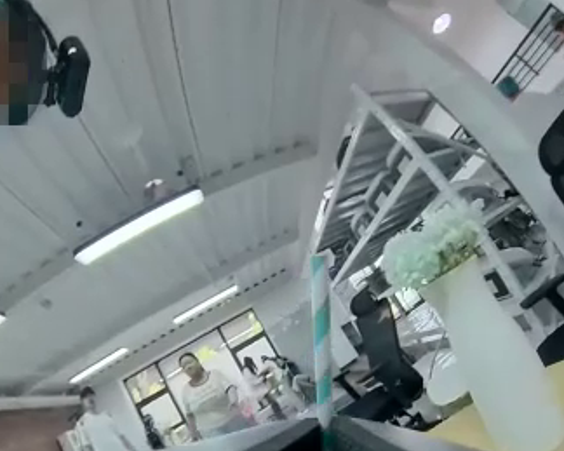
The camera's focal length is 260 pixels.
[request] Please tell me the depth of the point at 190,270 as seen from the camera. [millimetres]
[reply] 3986 mm
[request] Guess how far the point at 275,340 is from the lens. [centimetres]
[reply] 430.3 cm
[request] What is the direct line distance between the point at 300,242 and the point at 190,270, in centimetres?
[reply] 193.5 cm
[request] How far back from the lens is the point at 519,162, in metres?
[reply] 1.042 m
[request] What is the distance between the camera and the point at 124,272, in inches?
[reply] 123.2 in
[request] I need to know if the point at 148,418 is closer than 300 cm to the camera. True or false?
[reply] False
